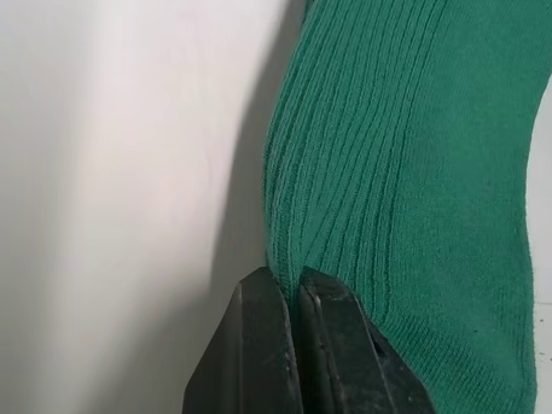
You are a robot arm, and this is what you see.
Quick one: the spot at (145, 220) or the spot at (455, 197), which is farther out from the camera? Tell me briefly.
Looks like the spot at (455, 197).
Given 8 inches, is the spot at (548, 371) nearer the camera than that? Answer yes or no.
Yes.
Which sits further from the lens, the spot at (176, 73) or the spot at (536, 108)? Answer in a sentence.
The spot at (536, 108) sits farther back.
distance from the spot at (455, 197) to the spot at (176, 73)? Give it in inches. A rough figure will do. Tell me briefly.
Close to 3 inches.
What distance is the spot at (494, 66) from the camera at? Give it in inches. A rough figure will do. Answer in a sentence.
The spot at (494, 66) sits about 6 inches away.
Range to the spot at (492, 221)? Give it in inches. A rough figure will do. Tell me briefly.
Maybe 5 inches.
